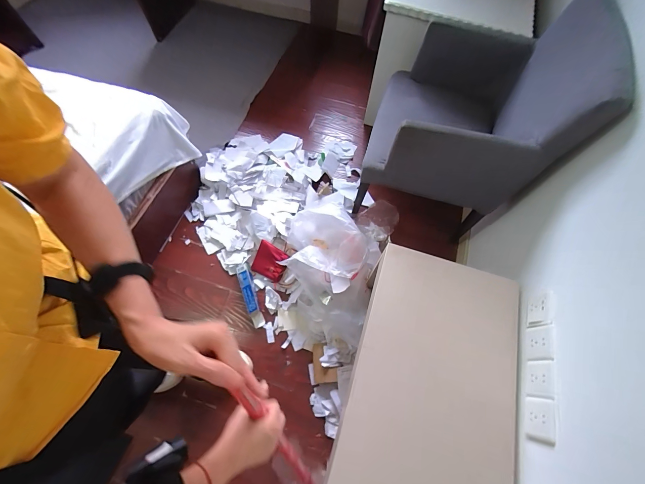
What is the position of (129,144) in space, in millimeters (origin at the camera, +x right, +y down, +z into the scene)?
(-763, -385, 1122)

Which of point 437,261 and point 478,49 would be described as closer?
point 437,261

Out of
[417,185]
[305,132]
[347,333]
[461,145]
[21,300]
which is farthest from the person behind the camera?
[305,132]

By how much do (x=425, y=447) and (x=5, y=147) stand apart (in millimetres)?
1115

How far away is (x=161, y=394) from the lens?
3.622ft

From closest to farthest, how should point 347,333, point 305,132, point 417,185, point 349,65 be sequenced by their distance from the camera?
point 417,185, point 347,333, point 305,132, point 349,65

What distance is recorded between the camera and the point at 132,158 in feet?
3.73

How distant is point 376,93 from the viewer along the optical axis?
1.65 m

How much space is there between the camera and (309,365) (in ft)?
3.81

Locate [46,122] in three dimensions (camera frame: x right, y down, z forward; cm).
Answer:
(-27.6, -12.0, 28.3)

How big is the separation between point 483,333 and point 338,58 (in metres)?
2.13

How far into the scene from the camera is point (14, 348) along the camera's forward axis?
24.3cm

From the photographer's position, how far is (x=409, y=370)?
890 mm

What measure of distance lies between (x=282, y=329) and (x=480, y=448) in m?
0.78

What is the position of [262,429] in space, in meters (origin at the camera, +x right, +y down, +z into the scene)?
(-0.090, 0.278, 0.421)

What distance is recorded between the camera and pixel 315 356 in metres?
1.14

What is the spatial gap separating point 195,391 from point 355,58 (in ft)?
7.52

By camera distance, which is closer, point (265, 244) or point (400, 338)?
point (400, 338)

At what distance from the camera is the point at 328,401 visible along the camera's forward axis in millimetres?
1102

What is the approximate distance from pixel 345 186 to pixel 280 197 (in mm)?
367

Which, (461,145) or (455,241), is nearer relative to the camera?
(461,145)

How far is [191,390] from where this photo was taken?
112.3 centimetres

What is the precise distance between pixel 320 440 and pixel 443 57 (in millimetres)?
1651
